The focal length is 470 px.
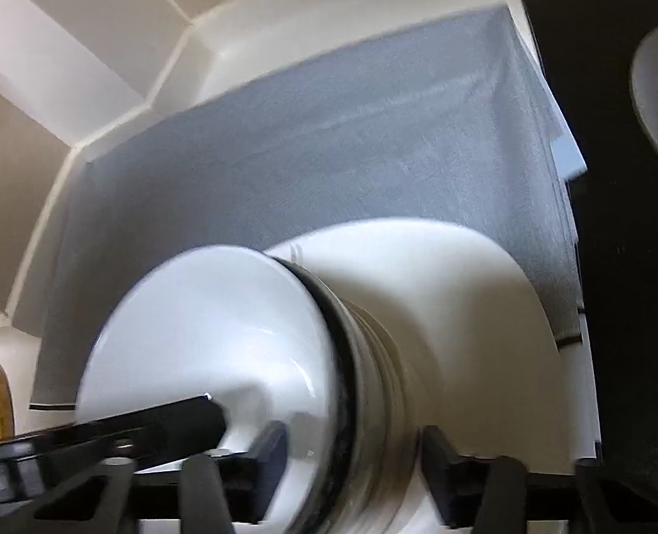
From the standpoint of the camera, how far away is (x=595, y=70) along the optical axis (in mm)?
263

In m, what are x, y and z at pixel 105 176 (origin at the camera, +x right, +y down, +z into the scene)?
(-0.269, -0.114, 0.517)

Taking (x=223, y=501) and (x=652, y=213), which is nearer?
(x=223, y=501)

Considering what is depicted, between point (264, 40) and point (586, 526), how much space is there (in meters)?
0.569

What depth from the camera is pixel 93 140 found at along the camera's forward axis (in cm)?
51.2

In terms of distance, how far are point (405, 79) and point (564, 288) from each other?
214mm

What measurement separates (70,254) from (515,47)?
0.487m

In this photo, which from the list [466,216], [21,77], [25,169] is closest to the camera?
[466,216]

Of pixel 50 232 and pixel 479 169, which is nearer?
pixel 479 169

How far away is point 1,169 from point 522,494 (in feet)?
1.892

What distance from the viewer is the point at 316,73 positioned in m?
0.389

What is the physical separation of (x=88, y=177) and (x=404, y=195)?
0.426 metres

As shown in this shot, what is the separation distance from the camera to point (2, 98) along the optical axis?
43.8 cm

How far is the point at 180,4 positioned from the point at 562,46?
1.439 ft

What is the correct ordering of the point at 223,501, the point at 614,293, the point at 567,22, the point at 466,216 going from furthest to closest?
the point at 567,22, the point at 466,216, the point at 614,293, the point at 223,501

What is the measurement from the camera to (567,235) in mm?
212

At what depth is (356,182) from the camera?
31.3 cm

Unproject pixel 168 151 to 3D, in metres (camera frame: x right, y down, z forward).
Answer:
(-0.172, -0.126, 0.474)

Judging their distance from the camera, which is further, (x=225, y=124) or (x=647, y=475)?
(x=225, y=124)

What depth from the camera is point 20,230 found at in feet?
1.507

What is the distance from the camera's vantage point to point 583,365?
179mm

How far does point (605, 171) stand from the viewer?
0.228 m

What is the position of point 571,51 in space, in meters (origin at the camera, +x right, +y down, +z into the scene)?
(0.169, -0.161, 0.281)
